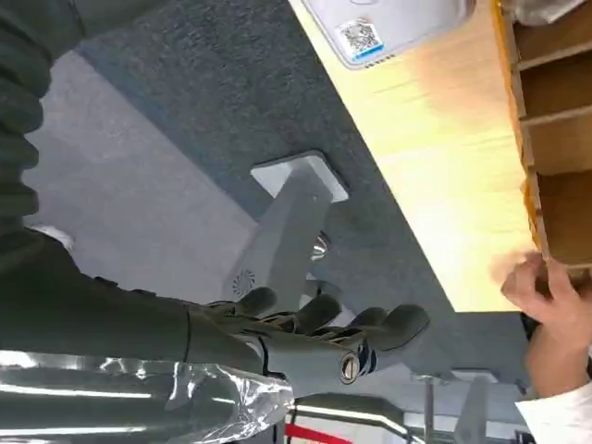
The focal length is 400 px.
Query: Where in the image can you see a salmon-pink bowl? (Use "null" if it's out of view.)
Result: null
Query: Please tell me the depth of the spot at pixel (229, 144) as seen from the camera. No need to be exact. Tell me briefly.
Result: Approximately 5 ft.
